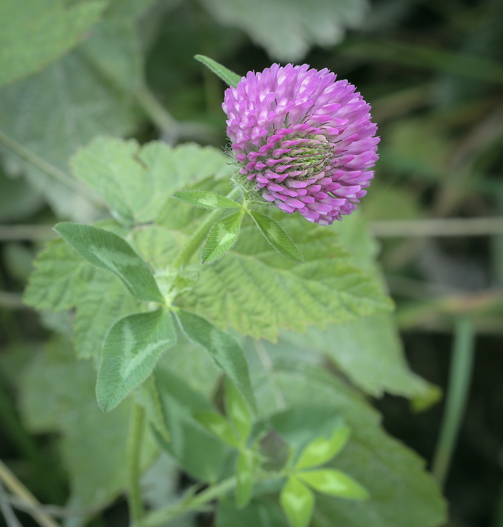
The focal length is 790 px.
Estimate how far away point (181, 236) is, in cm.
16.7
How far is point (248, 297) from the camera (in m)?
0.17
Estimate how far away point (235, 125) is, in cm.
13.7
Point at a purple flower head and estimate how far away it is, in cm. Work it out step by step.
Pixel: (301, 140)
Opposite edges: (247, 75), (355, 208)
Span in pixels = √((355 − 247)² + (208 − 75)²) = 171 px
Physical span ≈ 3.0 cm
Depth = focal length × physical span ÷ span in pixels = 790 × 3.0 ÷ 171 = 13.9 cm
